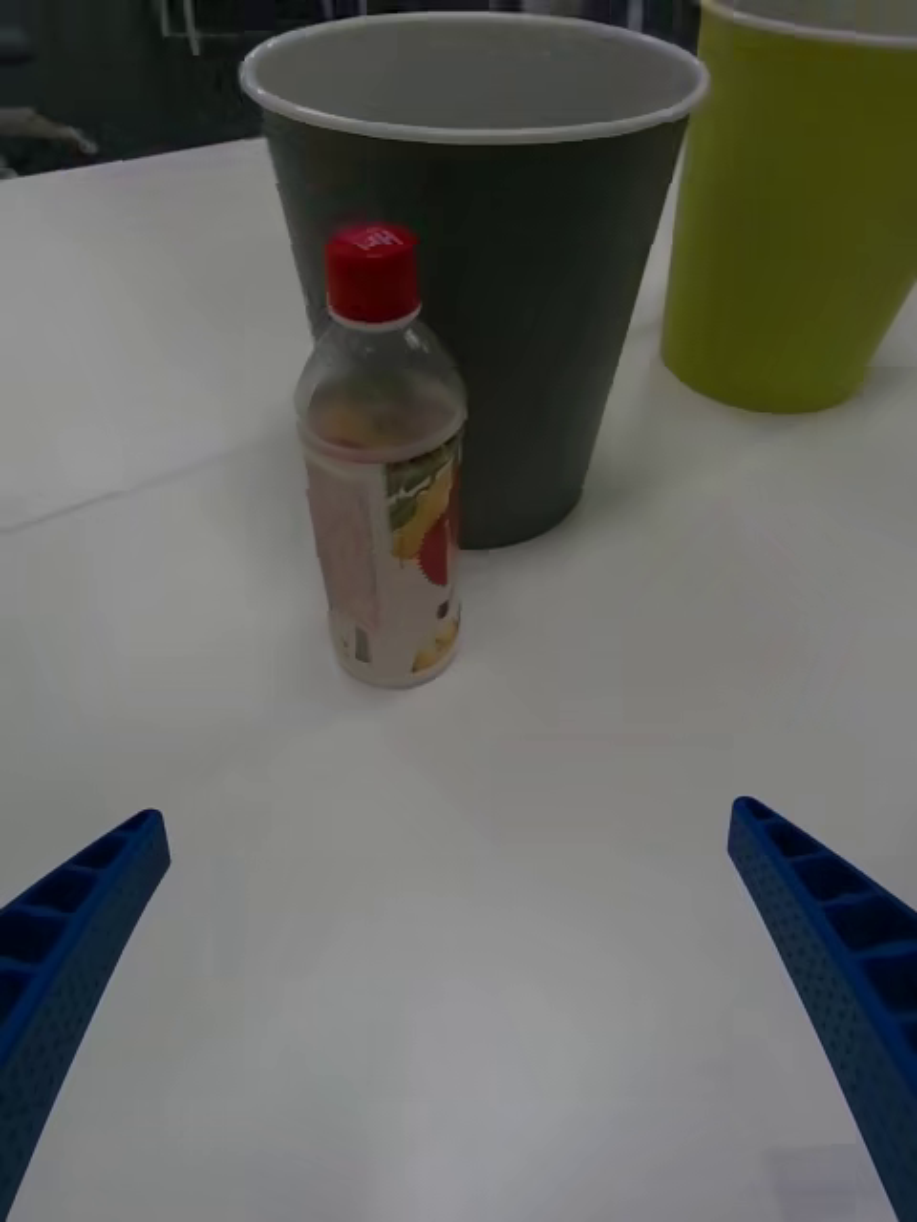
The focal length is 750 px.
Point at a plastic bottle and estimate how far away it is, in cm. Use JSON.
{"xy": [384, 485], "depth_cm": 29.2}
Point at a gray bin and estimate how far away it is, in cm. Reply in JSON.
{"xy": [470, 247], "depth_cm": 30.2}
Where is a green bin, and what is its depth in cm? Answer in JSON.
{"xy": [803, 210], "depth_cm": 44.4}
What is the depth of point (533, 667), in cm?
39.5
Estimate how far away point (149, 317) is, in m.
0.63
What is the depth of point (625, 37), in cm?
37.7
